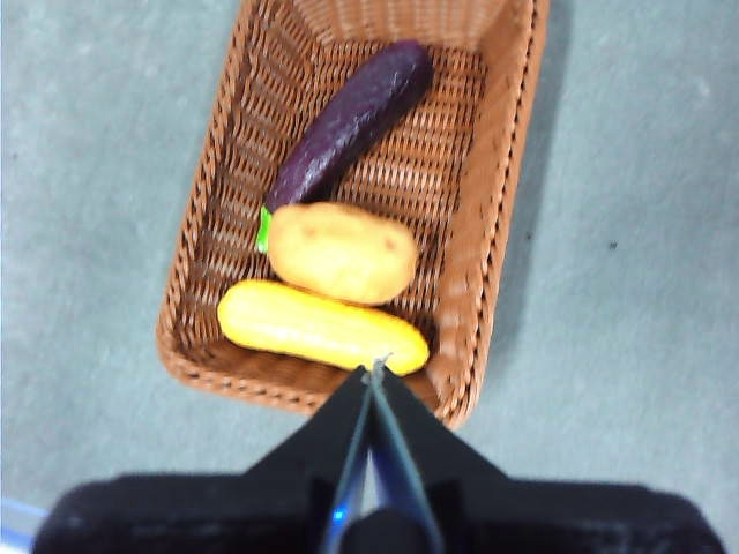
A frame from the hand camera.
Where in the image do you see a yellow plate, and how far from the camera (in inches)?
not visible
Give a pixel on a bumpy yellow corn cob, and its distance along the optical axis in inches.
(321, 328), 12 in
Distance of pixel (58, 115) from the lens? (Unit: inches) Round it.
16 in
Estimate how far from the lens pixel (430, 369) is. (Unit: inches) Round it.
13 in
Locate the flat dark grey speckled table with one point.
(629, 289)
Is a dark purple eggplant visible?
yes
At which pixel can you see the orange-brown oval potato, and how far away, in inches?
(343, 252), 12 in
